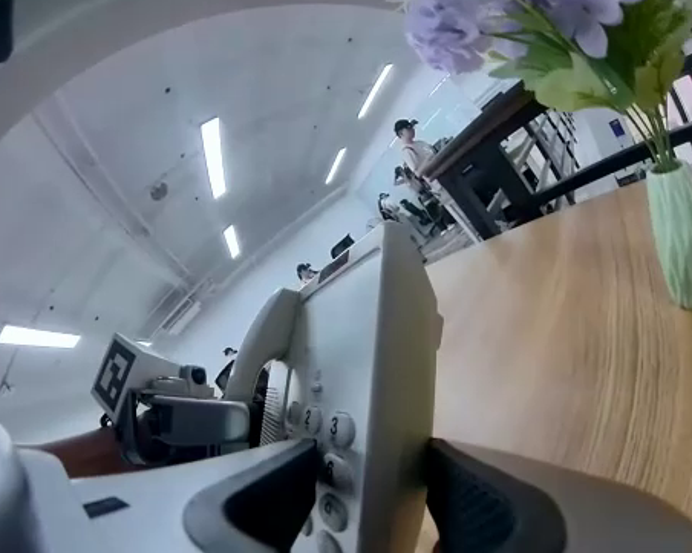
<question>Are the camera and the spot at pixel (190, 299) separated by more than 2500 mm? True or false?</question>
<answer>true</answer>
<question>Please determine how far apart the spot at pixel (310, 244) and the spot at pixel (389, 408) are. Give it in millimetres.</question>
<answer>My estimate is 5729 mm.</answer>
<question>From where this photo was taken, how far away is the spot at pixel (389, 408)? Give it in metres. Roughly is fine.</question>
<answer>That's 0.07 m.</answer>
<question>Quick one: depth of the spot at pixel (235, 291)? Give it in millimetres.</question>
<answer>5053 mm.</answer>
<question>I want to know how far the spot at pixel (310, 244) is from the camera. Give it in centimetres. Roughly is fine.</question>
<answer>The depth is 567 cm.</answer>
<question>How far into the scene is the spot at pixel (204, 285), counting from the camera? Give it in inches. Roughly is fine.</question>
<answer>The depth is 191 in.</answer>
